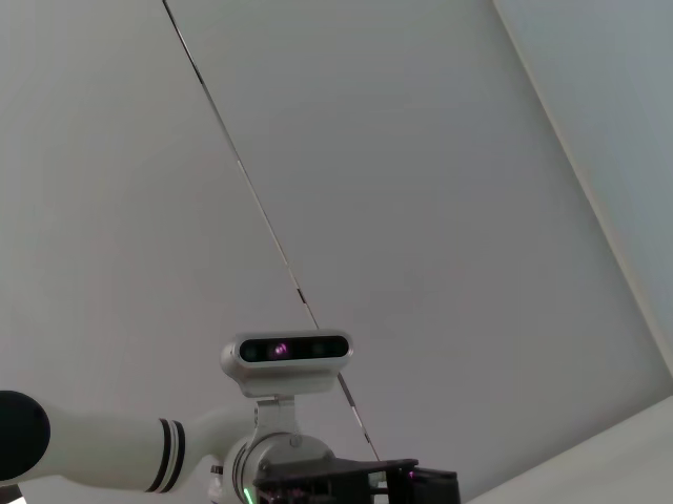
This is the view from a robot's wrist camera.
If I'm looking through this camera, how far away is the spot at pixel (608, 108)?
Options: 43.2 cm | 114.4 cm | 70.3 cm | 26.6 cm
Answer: 70.3 cm
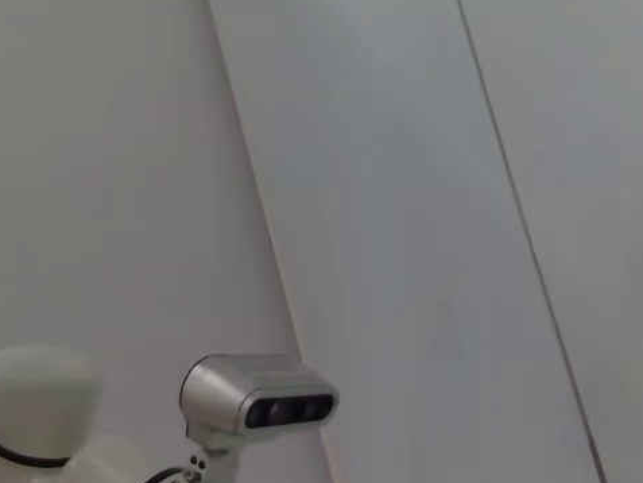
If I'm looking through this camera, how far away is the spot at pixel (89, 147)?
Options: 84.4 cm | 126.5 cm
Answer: 84.4 cm
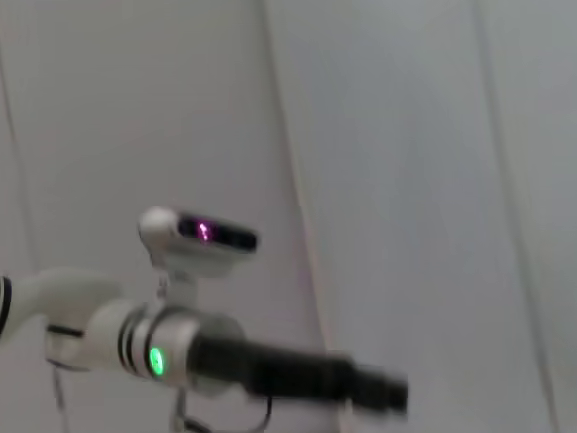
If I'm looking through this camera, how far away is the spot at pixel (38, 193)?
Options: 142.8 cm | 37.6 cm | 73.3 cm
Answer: 73.3 cm
